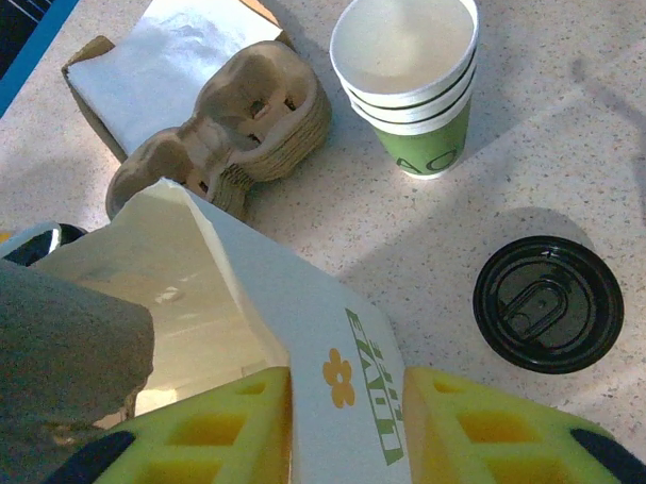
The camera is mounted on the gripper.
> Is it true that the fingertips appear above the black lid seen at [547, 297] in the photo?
No.
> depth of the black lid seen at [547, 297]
Maybe 11.2 in.
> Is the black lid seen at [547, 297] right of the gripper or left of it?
My answer: right.
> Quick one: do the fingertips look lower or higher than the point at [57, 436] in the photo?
The fingertips are higher in the photo.
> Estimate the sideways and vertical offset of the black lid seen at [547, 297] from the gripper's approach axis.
Move the gripper 5.5 in right and 3.7 in down.
